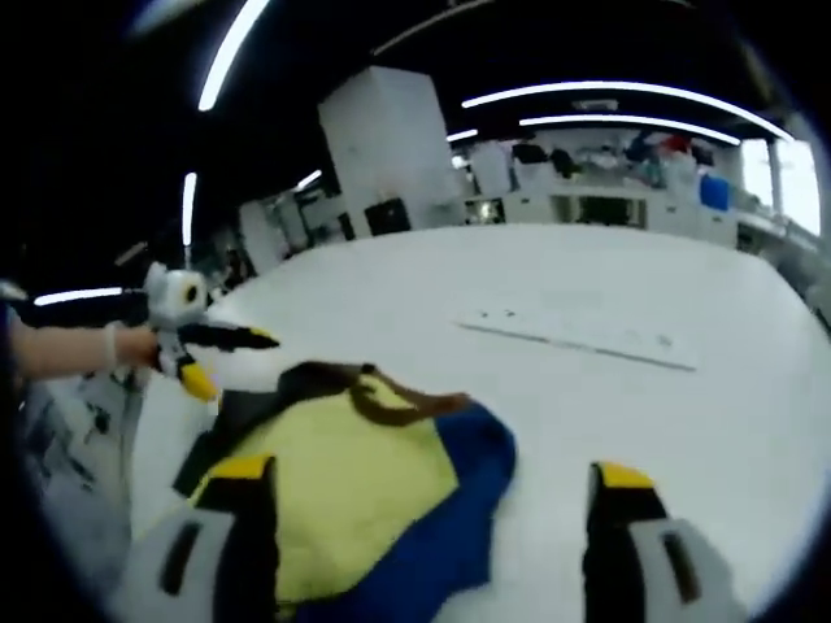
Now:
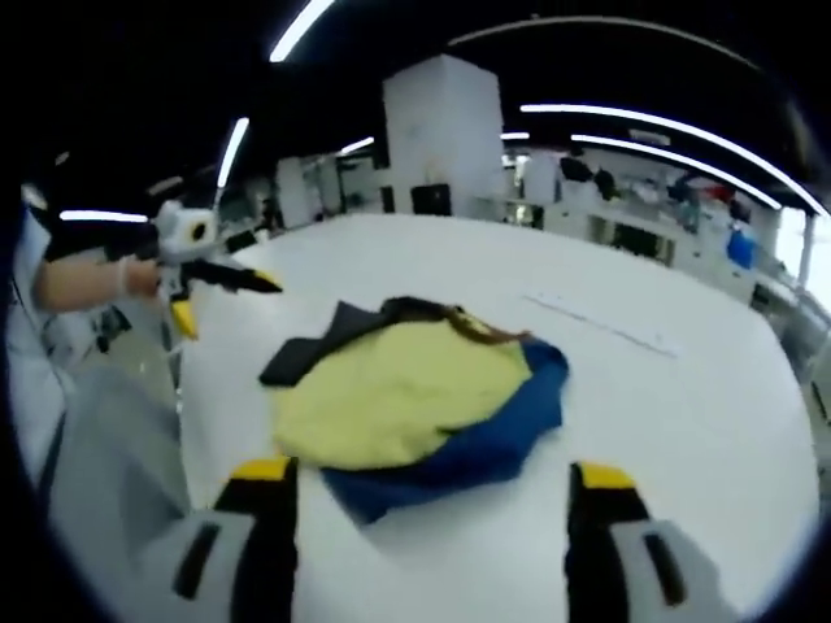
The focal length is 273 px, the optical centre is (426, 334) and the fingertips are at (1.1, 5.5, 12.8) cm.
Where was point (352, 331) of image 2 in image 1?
[243, 425]
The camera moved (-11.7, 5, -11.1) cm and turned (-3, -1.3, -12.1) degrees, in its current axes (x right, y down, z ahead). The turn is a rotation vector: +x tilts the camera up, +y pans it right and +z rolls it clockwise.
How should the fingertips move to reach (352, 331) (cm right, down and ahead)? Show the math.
Same point in image 1: (243, 425)
Lens distortion: too large to triangulate
Depth ≈ 35.5 cm
Right of the camera ≈ -9.9 cm
Down from the camera ≈ -0.4 cm
Offset = (right, down, depth) − fingertips = (-9.9, -0.4, 35.5) − (1.1, 5.5, 12.8) = (-11.0, -5.9, 22.7) cm
Would the fingertips close on that exact spot? no
